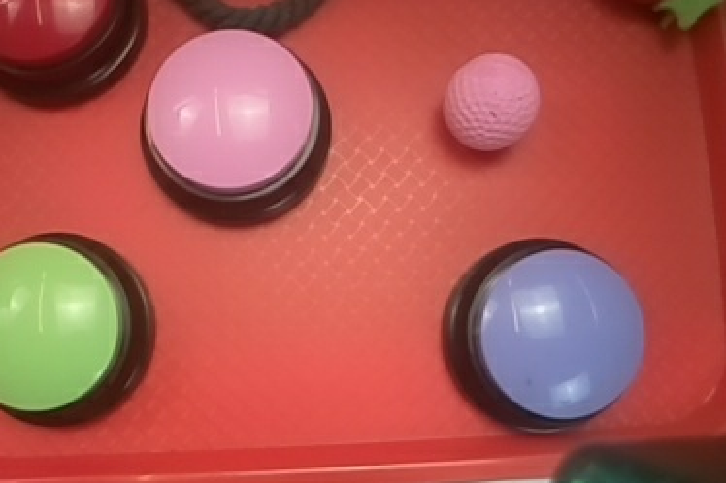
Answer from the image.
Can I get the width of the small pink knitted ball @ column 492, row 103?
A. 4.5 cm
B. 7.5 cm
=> A
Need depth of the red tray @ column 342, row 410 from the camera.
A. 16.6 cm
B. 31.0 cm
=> B
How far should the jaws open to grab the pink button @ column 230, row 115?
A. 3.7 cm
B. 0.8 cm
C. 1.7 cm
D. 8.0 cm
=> D
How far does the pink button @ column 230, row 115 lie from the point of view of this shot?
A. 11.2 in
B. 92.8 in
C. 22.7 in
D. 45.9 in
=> A
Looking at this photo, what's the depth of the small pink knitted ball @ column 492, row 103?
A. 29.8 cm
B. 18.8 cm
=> A
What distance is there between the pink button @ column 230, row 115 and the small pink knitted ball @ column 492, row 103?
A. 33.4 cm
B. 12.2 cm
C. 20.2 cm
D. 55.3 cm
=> B
